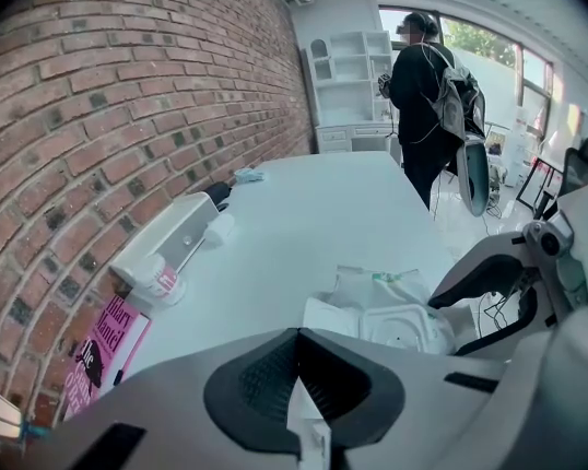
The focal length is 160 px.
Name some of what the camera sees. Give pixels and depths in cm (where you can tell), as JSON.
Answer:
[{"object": "person", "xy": [428, 94]}, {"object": "pack", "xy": [389, 320], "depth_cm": 13.3}]

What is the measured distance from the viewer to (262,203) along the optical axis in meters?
0.425

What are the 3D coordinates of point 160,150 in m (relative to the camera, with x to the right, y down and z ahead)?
(-0.353, -0.232, 0.346)

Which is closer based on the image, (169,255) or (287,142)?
(169,255)

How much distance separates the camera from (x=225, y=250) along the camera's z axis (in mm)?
302

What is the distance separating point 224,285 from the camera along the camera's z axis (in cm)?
23.6

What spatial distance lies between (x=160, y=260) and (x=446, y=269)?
0.416m

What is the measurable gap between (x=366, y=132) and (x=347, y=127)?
0.241 meters

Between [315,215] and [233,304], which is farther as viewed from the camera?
[315,215]

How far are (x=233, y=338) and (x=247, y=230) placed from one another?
222mm

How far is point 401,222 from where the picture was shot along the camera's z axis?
275mm

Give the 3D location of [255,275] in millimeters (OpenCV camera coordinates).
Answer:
(-59, 62, 241)

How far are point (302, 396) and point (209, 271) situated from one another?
0.777ft

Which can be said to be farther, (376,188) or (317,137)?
(317,137)

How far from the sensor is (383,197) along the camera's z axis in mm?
351

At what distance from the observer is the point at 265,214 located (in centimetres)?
38.0

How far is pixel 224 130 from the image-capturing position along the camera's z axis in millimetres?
581

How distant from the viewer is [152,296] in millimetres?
238
